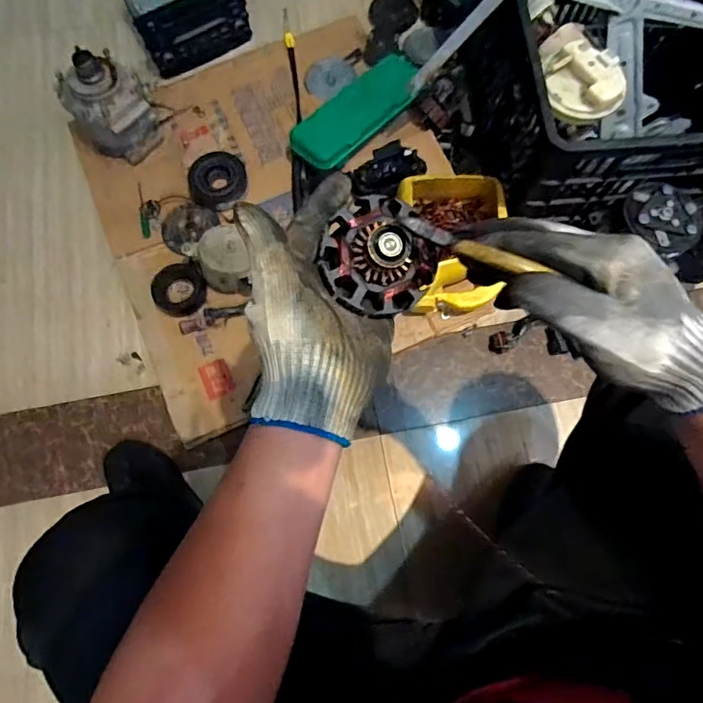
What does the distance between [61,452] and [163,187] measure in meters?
0.515

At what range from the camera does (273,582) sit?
0.907 ft

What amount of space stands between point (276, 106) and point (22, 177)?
1.713ft

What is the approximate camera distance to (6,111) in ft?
3.483

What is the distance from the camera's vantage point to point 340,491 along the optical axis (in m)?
0.803

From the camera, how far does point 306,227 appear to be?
332mm

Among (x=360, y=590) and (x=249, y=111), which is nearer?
(x=360, y=590)

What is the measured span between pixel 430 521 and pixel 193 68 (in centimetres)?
100.2

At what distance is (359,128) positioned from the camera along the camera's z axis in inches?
36.22

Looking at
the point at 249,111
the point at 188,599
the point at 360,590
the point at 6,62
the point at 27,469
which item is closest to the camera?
the point at 188,599

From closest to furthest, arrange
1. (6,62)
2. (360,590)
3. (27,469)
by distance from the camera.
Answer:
(360,590), (27,469), (6,62)

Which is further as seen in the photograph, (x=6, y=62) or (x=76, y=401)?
(x=6, y=62)

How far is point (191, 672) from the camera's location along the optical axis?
0.253 meters

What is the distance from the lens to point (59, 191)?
98.9cm

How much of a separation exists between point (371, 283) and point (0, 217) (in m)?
0.971

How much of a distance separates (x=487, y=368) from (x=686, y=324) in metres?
0.593

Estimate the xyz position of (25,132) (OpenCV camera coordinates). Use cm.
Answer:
(-66.3, -44.6, 103.2)

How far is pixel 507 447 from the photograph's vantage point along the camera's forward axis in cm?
82.8

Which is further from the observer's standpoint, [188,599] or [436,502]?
[436,502]

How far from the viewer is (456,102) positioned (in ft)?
3.345

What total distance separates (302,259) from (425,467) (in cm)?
57.0

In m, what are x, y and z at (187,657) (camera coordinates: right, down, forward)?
(-0.083, 0.155, 0.256)

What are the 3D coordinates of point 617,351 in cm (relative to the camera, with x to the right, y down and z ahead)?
(14.3, 0.0, 27.2)
